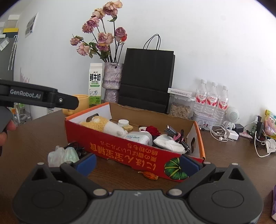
Not the pixel distance, the real one: how far is the desk at (34,144) from the spot at (117,93)?
0.516 meters
The spot at (169,31) is how far from the spot at (180,200)?
0.770 meters
I need the actual distance from the spot at (224,149) to the spot at (50,36), not the on-screen one.
1.666 meters
Who's closer to the camera, the desk at (34,144) or the spot at (169,31)?
the desk at (34,144)
How far is the spot at (224,149) from me, looking through this camera?
0.385 meters
Find the distance between the spot at (220,86) and the camera.
0.552 meters
